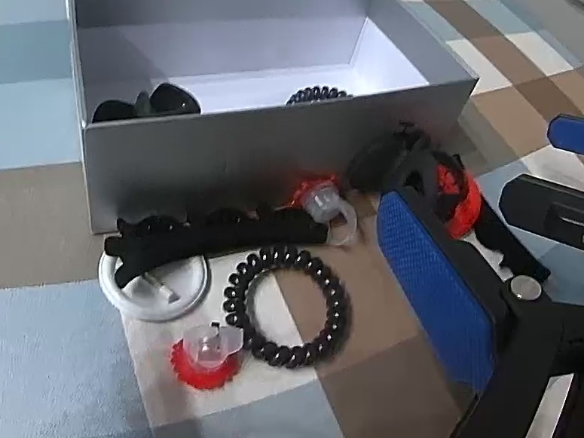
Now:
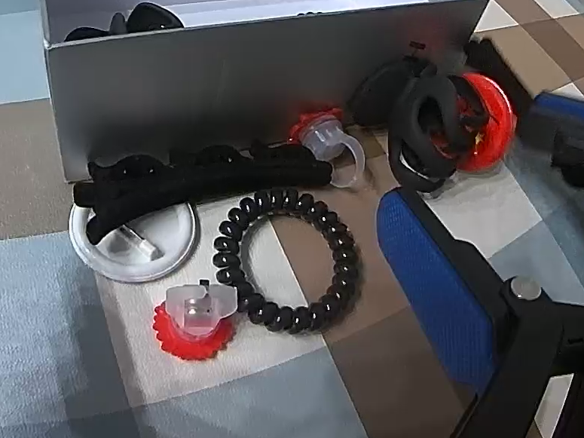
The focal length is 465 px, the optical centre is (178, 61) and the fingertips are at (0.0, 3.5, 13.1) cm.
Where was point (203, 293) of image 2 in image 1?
[215, 333]
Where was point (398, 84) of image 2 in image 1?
[389, 157]
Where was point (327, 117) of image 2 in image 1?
[326, 184]
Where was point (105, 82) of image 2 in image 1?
[133, 155]
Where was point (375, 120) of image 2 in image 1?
[369, 185]
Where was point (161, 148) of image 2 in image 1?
[180, 209]
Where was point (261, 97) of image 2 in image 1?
[267, 167]
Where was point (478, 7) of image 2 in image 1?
[467, 88]
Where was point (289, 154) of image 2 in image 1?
[291, 216]
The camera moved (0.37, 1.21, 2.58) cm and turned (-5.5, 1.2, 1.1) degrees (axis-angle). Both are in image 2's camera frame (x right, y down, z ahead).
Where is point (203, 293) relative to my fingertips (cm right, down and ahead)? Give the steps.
Same point in image 1: (215, 333)
Lens distortion: too large to triangulate
Estimated depth ≈ 12.4 cm
Right of the camera ≈ 0.7 cm
Down from the camera ≈ 6.8 cm
Offset = (right, down, depth) - fingertips = (0.7, 6.8, 12.4) - (0.0, 3.5, 13.1) = (0.7, 3.3, -0.7) cm
Would the fingertips close on that exact spot? no
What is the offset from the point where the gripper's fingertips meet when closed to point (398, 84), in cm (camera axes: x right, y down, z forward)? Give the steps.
Same point in image 1: (389, 157)
Lens distortion: too large to triangulate
Estimated depth ≈ 16.8 cm
Right of the camera ≈ 8.6 cm
Down from the camera ≈ 0.9 cm
Offset = (right, down, depth) - fingertips = (8.6, 0.9, 16.8) - (0.0, 3.5, 13.1) = (8.6, -2.6, 3.7) cm
Would the fingertips close on that exact spot? no
